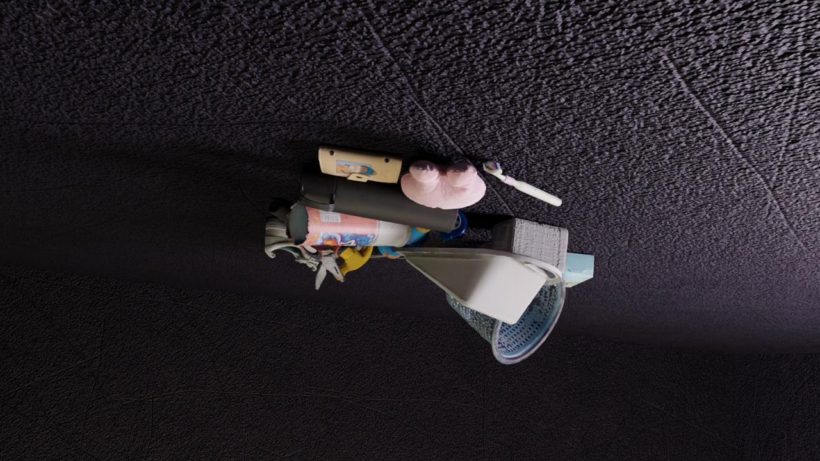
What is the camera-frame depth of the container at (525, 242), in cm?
107.9
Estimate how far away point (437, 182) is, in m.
0.79
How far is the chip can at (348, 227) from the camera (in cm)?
98.7
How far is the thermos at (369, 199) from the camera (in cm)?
90.1
